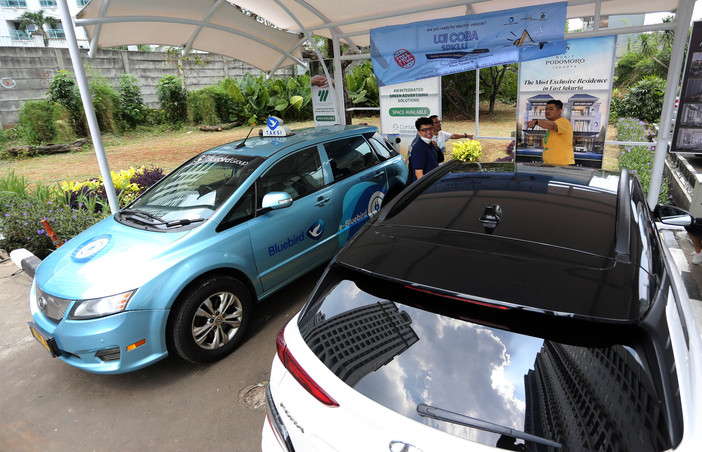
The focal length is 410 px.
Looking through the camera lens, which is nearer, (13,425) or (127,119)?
(13,425)

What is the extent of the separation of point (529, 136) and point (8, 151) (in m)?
15.6

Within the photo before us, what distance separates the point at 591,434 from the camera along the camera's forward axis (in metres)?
1.24

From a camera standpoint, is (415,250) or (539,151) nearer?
(415,250)

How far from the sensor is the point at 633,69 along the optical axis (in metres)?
20.7

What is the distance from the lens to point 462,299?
4.99ft

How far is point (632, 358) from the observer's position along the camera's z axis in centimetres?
133

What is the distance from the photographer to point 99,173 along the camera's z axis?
11141 mm

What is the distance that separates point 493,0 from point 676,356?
5.70 m

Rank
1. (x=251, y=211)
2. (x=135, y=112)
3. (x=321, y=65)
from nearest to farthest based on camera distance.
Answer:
(x=251, y=211), (x=321, y=65), (x=135, y=112)

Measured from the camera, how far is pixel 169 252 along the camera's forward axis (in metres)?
3.18

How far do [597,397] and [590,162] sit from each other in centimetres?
543

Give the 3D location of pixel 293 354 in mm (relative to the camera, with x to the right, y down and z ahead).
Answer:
(-254, 570, 1809)

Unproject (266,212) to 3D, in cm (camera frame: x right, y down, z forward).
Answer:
(-79, -13, 378)

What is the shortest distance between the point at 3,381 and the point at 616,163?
1160 centimetres

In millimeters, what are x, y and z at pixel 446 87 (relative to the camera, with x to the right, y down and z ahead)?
(4185, -6033, 17797)

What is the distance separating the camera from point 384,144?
5.50m

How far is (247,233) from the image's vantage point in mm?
3609

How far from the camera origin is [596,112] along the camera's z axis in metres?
5.63

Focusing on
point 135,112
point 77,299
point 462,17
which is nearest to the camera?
point 77,299

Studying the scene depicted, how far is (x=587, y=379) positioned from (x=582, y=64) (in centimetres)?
555

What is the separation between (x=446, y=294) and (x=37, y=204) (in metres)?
6.78

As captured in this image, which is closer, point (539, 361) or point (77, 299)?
point (539, 361)
